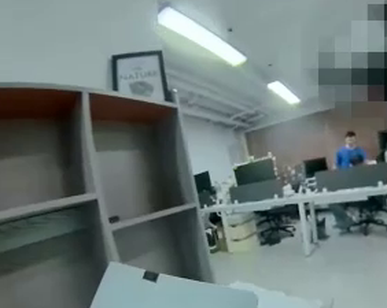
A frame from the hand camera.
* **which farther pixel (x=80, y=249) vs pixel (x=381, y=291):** pixel (x=381, y=291)
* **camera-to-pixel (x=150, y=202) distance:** 610 mm
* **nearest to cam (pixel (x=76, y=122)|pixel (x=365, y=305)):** pixel (x=76, y=122)
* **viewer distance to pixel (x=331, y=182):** 1958 mm
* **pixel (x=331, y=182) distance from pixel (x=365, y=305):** 1368 mm
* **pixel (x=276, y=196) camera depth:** 2444 mm
